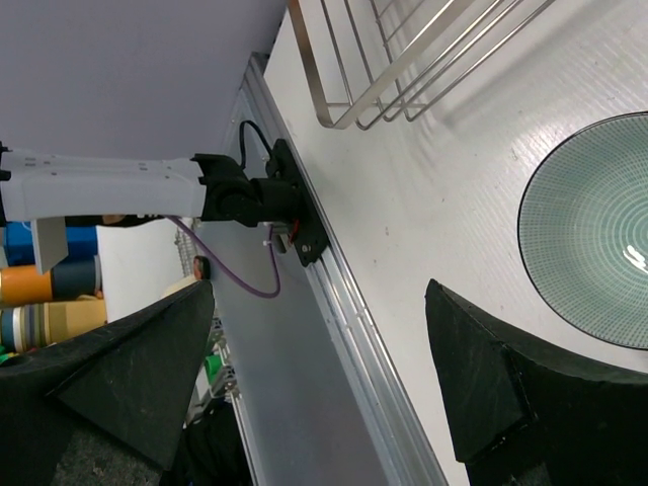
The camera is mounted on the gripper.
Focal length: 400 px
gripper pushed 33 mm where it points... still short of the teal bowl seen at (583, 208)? yes
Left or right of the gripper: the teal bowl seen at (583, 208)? right
